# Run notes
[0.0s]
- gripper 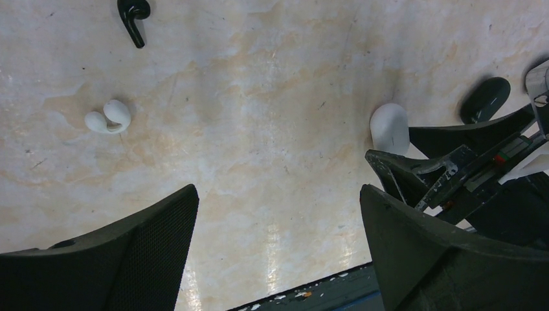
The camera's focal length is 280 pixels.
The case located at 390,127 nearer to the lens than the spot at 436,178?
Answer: No
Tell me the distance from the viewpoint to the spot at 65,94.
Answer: Approx. 18 centimeters
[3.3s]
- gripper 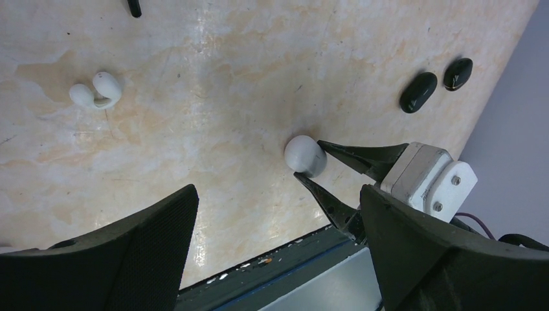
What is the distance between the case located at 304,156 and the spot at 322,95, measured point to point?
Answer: Approx. 7 centimeters
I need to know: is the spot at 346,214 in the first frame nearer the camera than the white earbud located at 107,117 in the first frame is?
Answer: No
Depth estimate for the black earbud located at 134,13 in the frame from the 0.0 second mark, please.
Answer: Approx. 17 centimeters
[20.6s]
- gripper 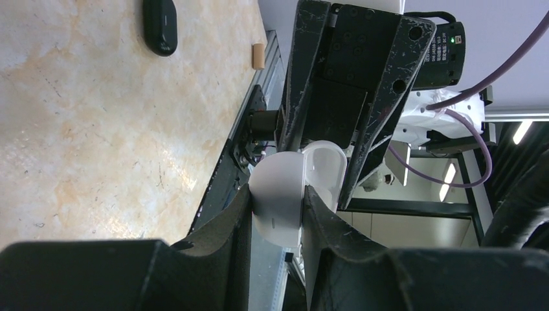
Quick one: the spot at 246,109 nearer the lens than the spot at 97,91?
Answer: No
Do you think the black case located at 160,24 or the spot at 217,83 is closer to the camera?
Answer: The black case located at 160,24
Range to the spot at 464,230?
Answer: Approx. 407 centimeters
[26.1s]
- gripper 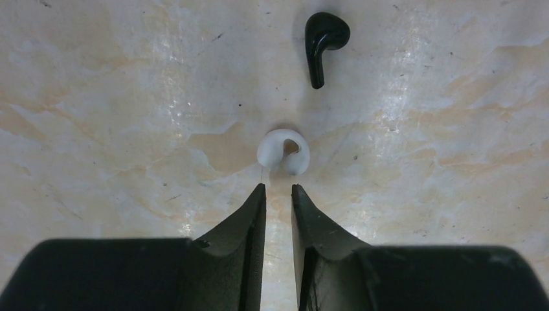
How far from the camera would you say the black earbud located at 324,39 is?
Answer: Approx. 11 centimeters
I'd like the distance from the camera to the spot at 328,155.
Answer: Approx. 15 centimeters
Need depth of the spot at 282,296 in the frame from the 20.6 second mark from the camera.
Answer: Approx. 84 centimeters
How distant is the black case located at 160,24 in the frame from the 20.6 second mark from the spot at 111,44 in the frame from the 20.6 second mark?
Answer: Approx. 6 centimeters
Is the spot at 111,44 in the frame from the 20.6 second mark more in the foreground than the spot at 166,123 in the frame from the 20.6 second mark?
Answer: Yes
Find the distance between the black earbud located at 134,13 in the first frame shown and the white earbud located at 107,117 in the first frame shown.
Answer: Approx. 7 centimeters
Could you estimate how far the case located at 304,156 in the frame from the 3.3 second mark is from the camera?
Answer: Approx. 31 centimeters
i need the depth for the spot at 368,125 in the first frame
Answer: Approx. 30 centimeters
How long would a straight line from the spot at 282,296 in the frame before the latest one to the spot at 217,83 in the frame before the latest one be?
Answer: Approx. 67 centimeters
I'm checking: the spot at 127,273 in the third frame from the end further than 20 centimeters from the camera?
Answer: No
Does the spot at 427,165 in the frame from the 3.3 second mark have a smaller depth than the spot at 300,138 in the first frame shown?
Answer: Yes
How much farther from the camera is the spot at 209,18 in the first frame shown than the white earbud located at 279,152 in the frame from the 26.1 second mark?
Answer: 5 centimeters
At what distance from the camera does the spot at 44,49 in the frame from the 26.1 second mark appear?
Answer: Approx. 13 centimeters
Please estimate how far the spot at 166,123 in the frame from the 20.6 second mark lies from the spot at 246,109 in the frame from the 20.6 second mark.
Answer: Approx. 24 centimeters
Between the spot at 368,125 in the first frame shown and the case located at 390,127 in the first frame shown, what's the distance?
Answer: Approx. 2 centimeters
